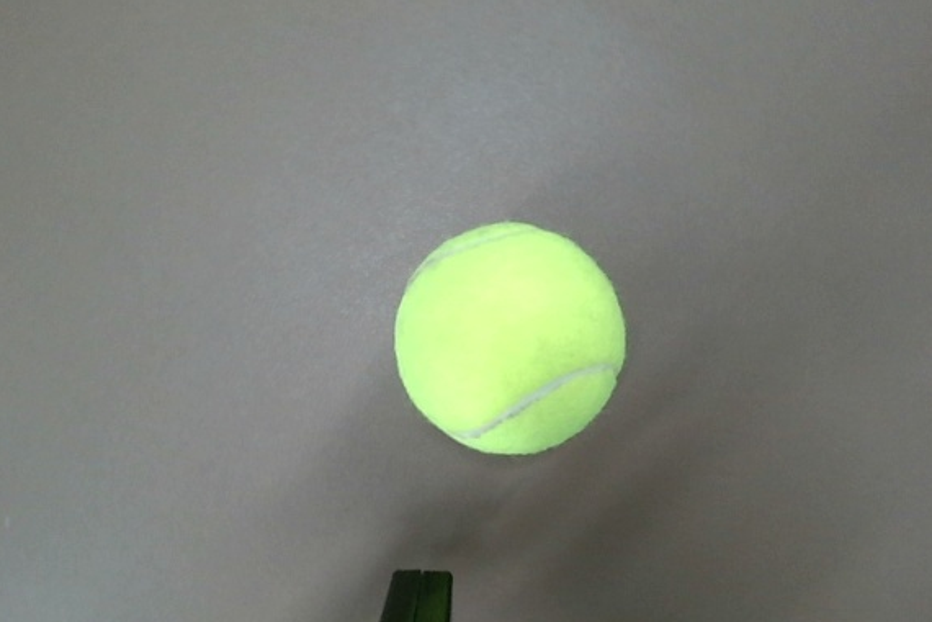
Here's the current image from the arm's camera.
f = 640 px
Query: the tennis ball at (x=510, y=326) how wide
A rough figure will do.
Result: 6 cm
